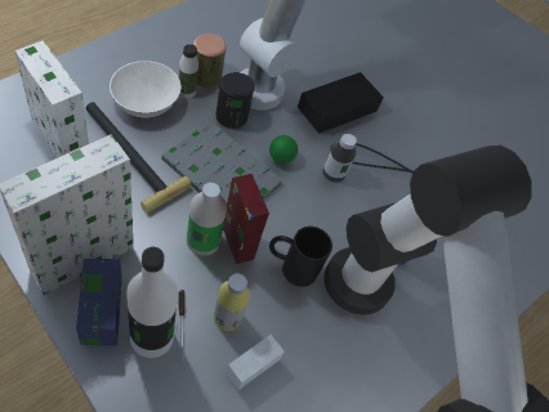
Input: the depth at the box @ x=53, y=99?
Output: Around 0.98 m.
Input: So how far is the ball @ x=284, y=149 from the box @ x=53, y=99?
Output: Around 0.48 m.
Input: I'd like the distance from the camera to the mug @ x=299, y=264.
Output: Around 1.04 m.
Input: Given the ball @ x=284, y=149 and the point at x=154, y=278, return the one farther from the camera.
Output: The ball @ x=284, y=149.
